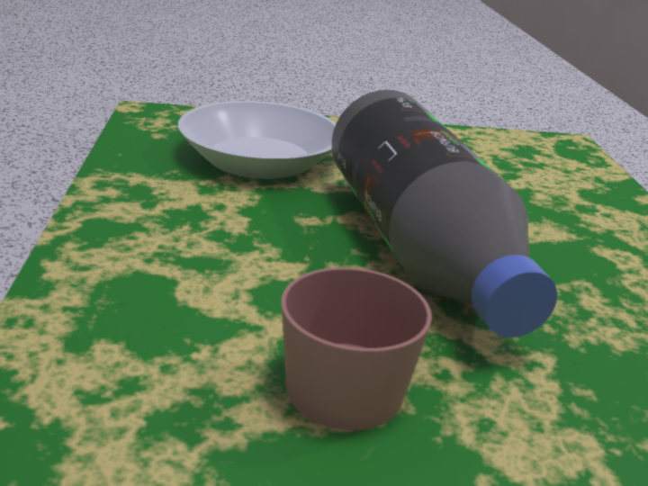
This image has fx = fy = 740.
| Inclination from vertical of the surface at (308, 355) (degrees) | 7 deg |
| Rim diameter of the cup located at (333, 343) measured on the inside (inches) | 2.0 in |
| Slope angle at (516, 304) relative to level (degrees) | 90 deg |
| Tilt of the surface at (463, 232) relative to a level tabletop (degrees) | 48 deg |
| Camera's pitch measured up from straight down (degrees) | 62 deg |
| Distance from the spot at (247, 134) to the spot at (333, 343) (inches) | 11.1 in |
